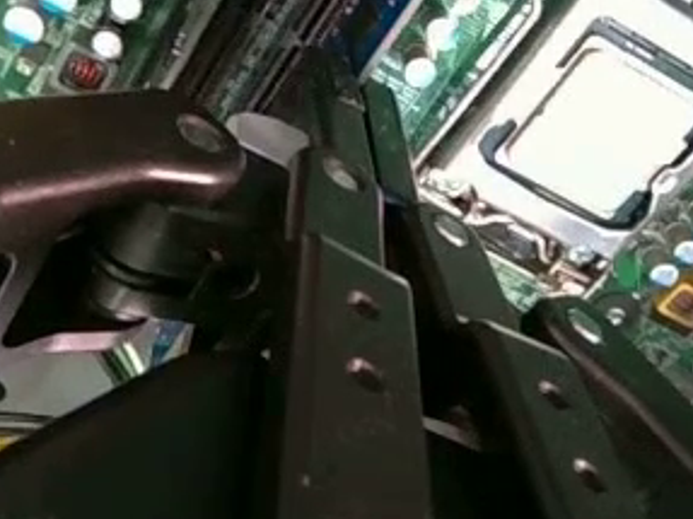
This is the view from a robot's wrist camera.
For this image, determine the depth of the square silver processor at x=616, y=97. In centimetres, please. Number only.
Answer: 18.9
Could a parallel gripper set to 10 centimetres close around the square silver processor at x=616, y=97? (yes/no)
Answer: Yes
